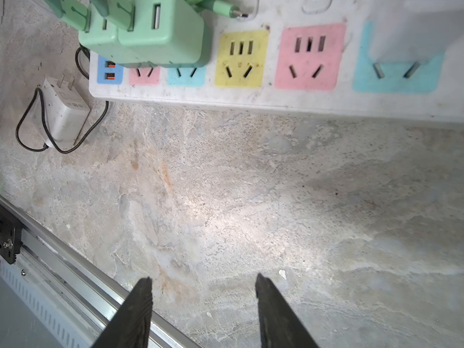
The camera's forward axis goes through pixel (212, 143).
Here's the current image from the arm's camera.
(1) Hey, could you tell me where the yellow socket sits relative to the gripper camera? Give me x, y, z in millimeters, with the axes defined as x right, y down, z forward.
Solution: 25, -65, 150
